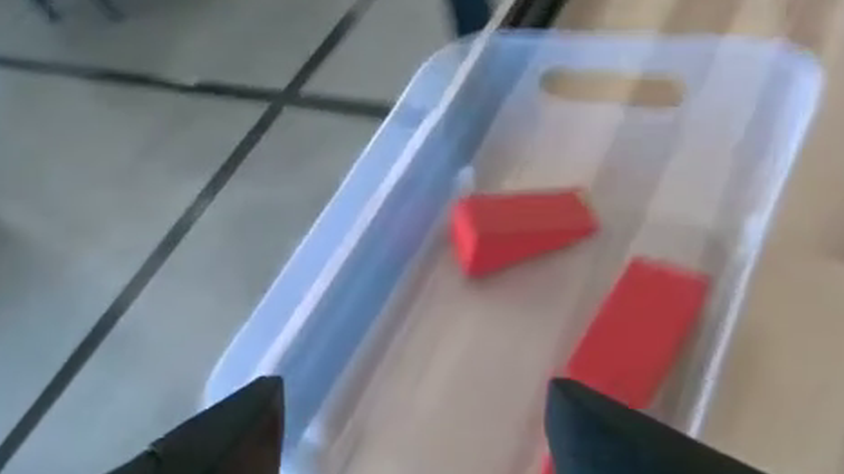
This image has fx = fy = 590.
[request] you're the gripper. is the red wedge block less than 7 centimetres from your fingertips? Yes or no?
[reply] No
